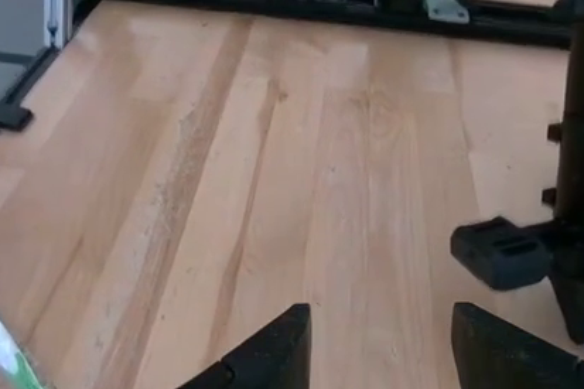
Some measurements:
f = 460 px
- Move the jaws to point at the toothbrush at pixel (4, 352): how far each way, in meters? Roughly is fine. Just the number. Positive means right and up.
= -0.21, -0.10
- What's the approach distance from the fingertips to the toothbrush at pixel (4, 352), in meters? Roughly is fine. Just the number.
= 0.14
